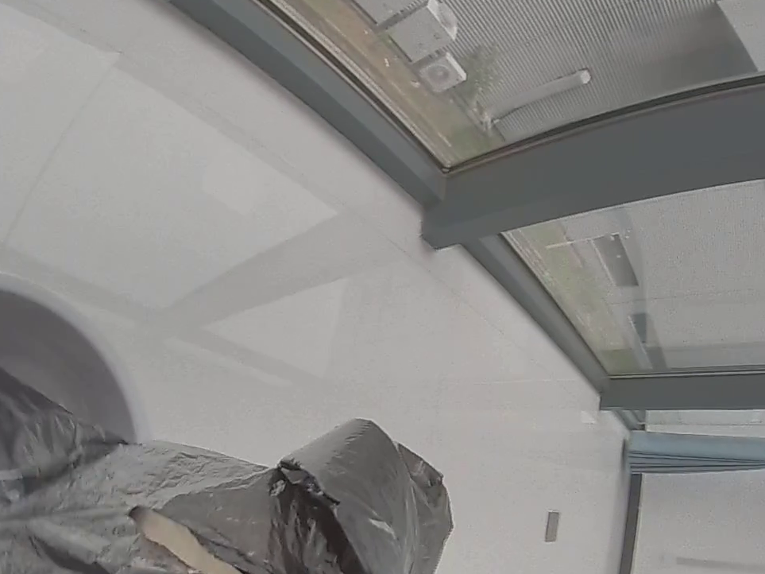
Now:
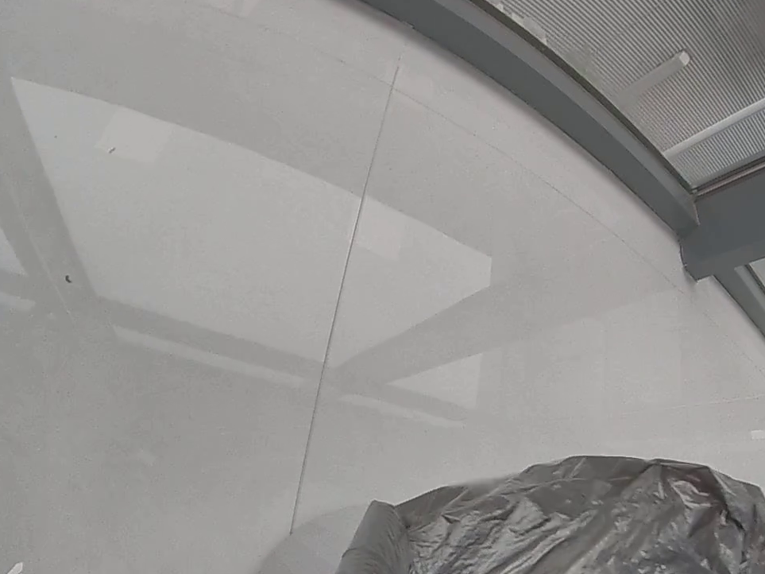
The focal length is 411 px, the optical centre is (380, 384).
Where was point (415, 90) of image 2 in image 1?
[145, 54]
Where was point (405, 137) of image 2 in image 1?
[117, 93]
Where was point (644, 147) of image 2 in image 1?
[390, 121]
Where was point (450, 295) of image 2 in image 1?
[113, 219]
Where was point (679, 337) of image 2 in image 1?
[392, 291]
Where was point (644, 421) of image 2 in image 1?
[319, 352]
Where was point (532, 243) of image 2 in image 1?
[217, 187]
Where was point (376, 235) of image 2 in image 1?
[61, 170]
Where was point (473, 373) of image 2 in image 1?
[119, 280]
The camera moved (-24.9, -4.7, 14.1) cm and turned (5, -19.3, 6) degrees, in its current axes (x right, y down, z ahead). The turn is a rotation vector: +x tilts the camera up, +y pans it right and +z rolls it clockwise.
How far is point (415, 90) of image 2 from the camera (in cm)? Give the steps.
Match in image 1: (145, 54)
Lens distortion: too large to triangulate
Estimated depth ≈ 41.9 cm
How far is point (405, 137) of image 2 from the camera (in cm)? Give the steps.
Match in image 1: (117, 93)
Lens distortion: too large to triangulate
Estimated depth ≈ 39.9 cm
